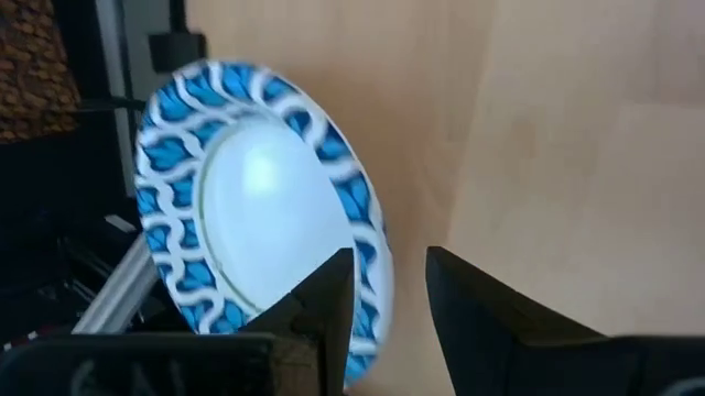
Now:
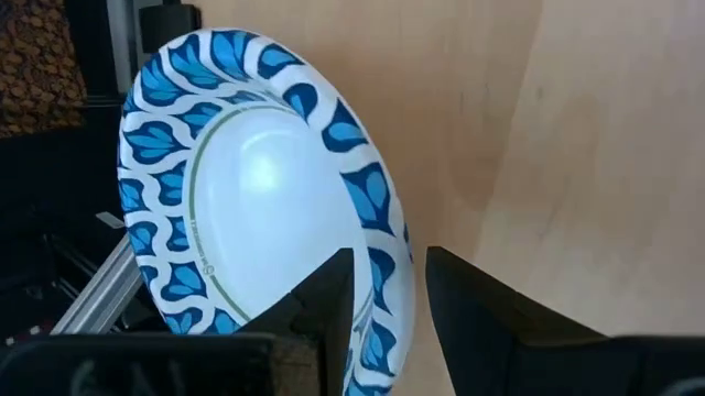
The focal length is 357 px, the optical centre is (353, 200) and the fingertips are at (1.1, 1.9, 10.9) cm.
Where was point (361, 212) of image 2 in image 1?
[348, 211]
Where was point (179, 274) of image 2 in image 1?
[191, 269]
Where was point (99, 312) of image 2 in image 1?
[118, 308]
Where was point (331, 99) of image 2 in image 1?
[321, 121]
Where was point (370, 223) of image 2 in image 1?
[355, 220]
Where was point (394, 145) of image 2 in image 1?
[374, 150]
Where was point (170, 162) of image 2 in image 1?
[181, 170]
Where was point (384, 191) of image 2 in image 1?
[366, 193]
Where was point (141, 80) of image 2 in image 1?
[159, 102]
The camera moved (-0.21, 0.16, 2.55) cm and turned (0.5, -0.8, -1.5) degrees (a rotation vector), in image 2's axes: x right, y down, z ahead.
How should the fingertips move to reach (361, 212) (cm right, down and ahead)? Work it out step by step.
Same point in image 1: (348, 211)
Lens distortion: small
Without the rotation = (348, 211) rotated by (-0.5, 0.8, 1.5) degrees = (353, 214)
Disparity in x = 353 - 361 = -8 px, too small to triangulate
Estimated depth: about 9.8 cm
Right of the camera = (x - centre x) * depth / focal length = (361 - 353) * 9.8 / 357 = 0.2 cm
Down from the camera = (y - centre y) * depth / focal length = (212 - 200) * 9.8 / 357 = 0.3 cm
From the fingertips = (right, down, depth) - fingertips = (0.2, 0.3, 9.8) - (1.1, 1.9, 10.9) = (-0.9, -1.6, -1.1) cm
Between the fingers? maybe
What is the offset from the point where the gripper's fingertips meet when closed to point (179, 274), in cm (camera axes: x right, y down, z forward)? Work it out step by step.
Same point in image 1: (191, 269)
Lens distortion: small
Without the rotation = (191, 269) rotated by (-0.5, 0.8, 1.5) degrees = (195, 268)
Disparity in x = 195 - 179 = 16 px
Pixels from centre = 195 - 353 = -158 px
Depth = (focal length * move right - pixels from centre * move ahead) / disparity = (357 * (-0.21) - (-158) * 2.55) / 16 = (-74.97 - (-402.9)) / 16 = 327.93 / 16 = 20.5 cm
Right of the camera = (x - centre x) * depth / focal length = (179 - 353) * 20.5 / 357 = -10.0 cm
Down from the camera = (y - centre y) * depth / focal length = (274 - 200) * 20.5 / 357 = 4.2 cm
From the fingertips = (right, down, depth) - fingertips = (-10.0, 4.2, 20.5) - (1.1, 1.9, 10.9) = (-11.1, 2.3, 9.6) cm
Between the fingers? no
